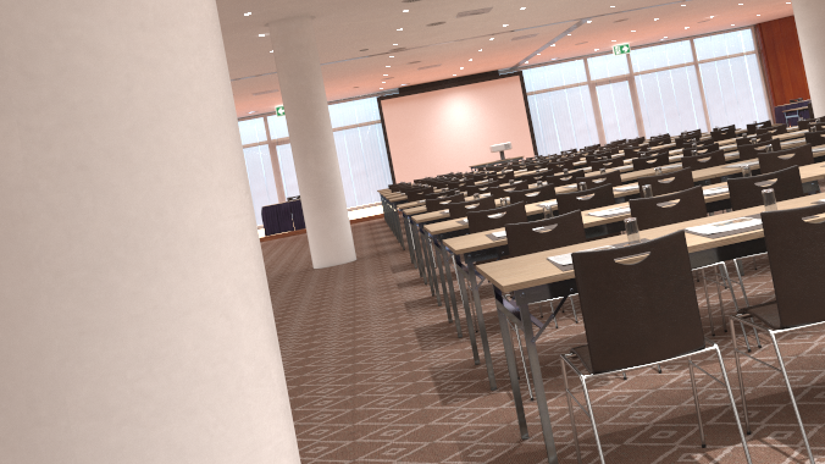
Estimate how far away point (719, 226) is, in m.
4.76
